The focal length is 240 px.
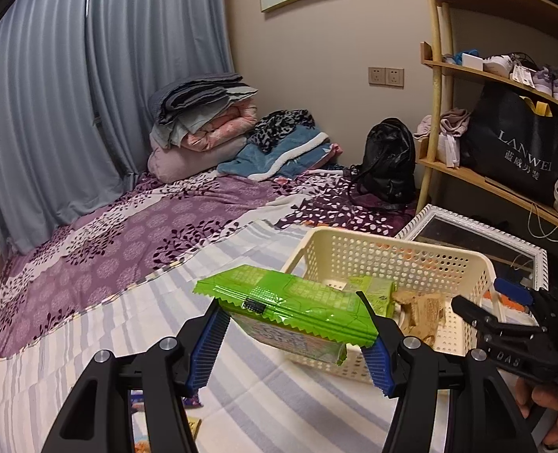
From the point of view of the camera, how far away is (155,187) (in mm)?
1179

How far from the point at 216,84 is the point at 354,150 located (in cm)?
79.6

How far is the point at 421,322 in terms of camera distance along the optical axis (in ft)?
0.80

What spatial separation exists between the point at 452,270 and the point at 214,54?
5.760 feet

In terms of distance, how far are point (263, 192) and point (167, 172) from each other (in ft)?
1.94

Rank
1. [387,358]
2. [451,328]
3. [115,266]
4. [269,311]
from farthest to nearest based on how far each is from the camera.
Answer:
[115,266] > [451,328] > [269,311] > [387,358]

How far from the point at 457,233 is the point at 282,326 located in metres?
0.61

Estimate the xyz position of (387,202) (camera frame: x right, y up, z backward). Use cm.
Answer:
(38.9, 8.9, -80.5)

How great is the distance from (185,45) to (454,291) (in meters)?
1.84

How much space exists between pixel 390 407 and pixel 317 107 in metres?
1.29

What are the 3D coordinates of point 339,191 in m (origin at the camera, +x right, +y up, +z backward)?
(0.242, 0.142, -0.950)

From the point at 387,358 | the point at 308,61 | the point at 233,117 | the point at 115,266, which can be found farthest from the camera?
the point at 233,117

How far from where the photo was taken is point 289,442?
0.622ft

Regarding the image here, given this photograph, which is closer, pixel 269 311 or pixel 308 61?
pixel 269 311

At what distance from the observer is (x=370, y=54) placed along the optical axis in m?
0.80

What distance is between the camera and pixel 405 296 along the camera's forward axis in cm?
29.2

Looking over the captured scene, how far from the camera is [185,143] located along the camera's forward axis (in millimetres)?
1116

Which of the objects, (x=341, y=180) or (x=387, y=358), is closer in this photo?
(x=387, y=358)

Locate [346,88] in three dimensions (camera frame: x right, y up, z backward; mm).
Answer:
(316, 666, -990)

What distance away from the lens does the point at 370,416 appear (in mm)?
200

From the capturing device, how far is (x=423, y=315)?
0.832 ft

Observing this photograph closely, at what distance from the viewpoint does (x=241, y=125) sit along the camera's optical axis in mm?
1235

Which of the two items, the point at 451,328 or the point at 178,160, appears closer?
the point at 451,328
